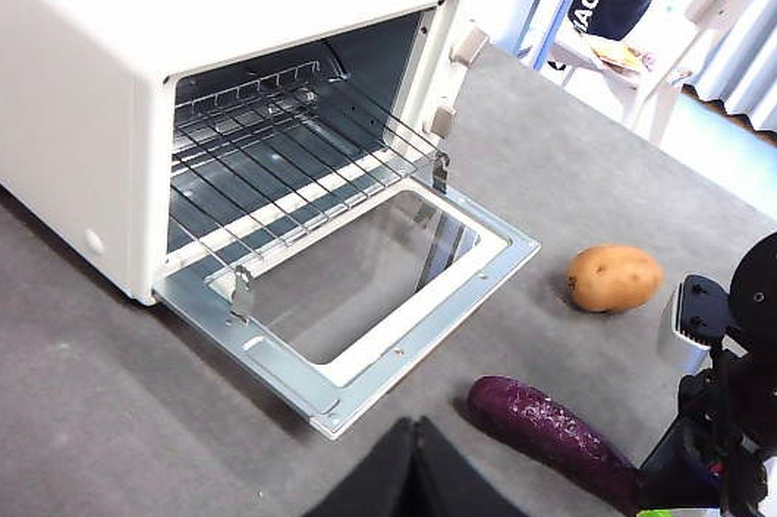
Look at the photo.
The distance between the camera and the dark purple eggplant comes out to 47.8 cm.
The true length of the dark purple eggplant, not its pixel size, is 13.3 cm.
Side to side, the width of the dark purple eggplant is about 4.0 cm.
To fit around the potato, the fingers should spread 6.0 cm.
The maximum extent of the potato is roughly 8.6 cm.
